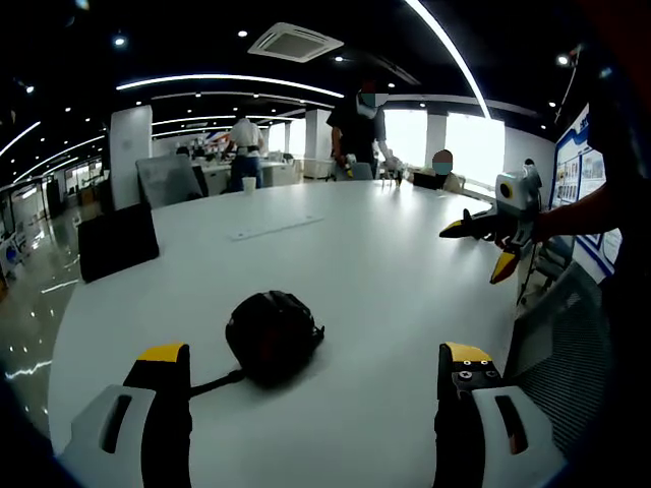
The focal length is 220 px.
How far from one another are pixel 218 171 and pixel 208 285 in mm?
2858

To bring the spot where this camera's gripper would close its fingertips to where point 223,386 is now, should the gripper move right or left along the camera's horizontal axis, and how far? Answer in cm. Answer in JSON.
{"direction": "left", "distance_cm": 10.6}

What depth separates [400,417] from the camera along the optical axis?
0.153 meters

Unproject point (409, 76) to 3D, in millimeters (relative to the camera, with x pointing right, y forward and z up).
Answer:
(1872, 3161, 3586)

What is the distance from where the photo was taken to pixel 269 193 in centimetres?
103.1

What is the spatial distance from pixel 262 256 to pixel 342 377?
0.305 m

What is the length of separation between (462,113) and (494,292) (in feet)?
18.505

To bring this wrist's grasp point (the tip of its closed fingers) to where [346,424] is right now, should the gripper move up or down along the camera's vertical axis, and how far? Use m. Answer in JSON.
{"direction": "down", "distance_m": 0.110}

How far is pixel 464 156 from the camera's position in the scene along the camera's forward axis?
405.2 centimetres

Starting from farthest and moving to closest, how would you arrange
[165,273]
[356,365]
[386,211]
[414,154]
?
[414,154]
[386,211]
[165,273]
[356,365]

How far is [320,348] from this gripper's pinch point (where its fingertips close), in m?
0.140

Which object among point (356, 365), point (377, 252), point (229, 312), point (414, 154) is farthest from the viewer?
point (414, 154)

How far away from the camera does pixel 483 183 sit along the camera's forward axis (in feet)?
12.732

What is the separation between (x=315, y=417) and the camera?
0.157 m

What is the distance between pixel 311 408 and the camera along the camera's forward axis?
0.547ft

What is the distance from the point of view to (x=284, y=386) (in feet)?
0.613

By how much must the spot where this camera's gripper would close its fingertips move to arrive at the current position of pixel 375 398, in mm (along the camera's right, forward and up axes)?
(54, 61, -99)

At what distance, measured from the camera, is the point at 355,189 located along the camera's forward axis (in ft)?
4.039

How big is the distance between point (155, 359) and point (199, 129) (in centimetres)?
697.9

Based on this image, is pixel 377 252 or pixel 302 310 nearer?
pixel 302 310

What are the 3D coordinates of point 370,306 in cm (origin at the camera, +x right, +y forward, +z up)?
(7.7, 31.4, -9.2)

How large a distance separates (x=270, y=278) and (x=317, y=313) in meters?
0.120

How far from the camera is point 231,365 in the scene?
0.201 metres

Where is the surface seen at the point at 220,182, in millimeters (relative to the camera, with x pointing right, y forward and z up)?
(-1432, 2726, 917)

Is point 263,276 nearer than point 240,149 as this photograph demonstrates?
Yes

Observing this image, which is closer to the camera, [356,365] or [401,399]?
[401,399]

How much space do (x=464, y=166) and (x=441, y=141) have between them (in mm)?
850
